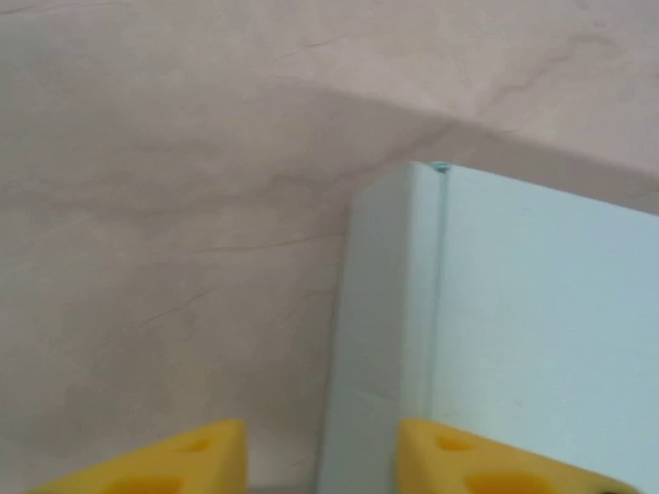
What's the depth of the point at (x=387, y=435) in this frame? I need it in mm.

99

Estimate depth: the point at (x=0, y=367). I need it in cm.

10.7

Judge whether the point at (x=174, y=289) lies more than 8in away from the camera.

no

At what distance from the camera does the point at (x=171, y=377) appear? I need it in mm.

119

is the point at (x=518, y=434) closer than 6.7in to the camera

yes

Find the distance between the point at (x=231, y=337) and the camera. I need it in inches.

4.9

